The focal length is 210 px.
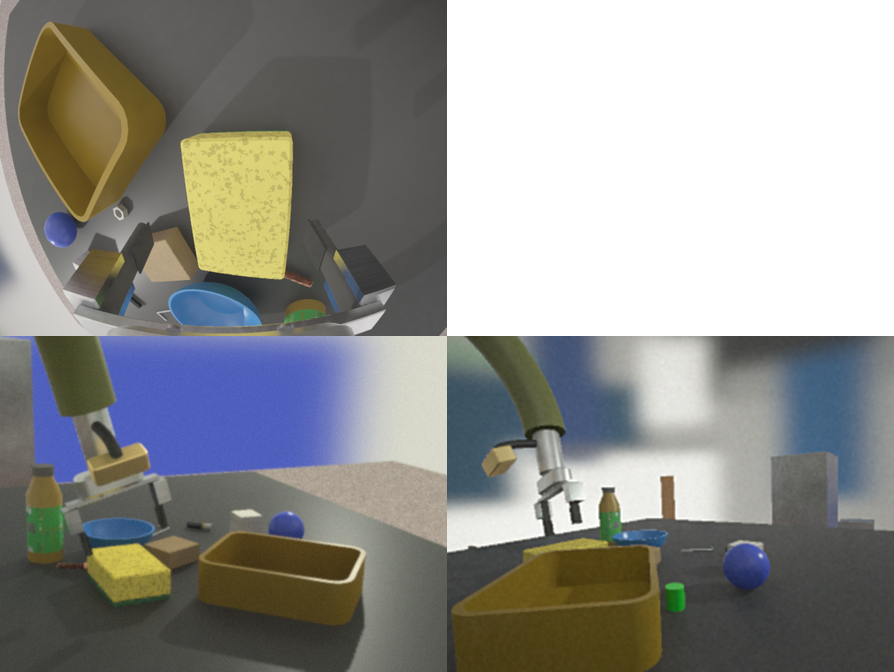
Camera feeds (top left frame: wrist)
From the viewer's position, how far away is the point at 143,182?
0.692 ft

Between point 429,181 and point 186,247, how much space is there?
0.250 meters

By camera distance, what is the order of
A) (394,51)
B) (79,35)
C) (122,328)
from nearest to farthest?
1. (122,328)
2. (394,51)
3. (79,35)

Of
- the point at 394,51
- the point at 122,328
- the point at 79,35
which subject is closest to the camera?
the point at 122,328

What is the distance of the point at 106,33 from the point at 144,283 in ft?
1.086

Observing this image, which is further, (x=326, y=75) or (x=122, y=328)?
(x=326, y=75)

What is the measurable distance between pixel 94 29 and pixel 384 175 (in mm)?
328

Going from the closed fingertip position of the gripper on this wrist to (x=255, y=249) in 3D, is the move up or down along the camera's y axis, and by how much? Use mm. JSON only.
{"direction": "down", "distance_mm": 22}

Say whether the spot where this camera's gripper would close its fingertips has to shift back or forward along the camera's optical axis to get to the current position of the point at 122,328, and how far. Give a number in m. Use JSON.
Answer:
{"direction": "back", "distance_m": 0.074}

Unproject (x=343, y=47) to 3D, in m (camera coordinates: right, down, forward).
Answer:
(0.090, -0.090, 0.125)

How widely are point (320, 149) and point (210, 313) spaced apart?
9.44 inches

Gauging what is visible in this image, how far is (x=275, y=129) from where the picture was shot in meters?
0.160

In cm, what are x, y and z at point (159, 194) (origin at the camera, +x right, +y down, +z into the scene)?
(-6.5, 2.7, 20.9)

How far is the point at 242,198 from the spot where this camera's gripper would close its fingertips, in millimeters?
30

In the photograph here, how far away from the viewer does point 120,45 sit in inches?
6.87

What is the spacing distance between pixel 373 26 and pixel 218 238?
208 mm

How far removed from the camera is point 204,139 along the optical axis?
13.9 cm

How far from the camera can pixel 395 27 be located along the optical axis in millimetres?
104

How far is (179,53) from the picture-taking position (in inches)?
6.39

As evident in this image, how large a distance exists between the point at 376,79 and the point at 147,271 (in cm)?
29.2

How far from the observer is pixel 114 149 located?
0.207 m

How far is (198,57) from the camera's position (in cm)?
15.9

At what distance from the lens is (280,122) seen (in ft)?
0.514

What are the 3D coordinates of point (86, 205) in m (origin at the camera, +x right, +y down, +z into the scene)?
(-0.158, 0.042, 0.208)

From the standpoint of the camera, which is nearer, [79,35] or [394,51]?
[394,51]

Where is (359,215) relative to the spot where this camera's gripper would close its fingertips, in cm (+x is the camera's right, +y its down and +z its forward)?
(11.5, 0.2, 3.7)
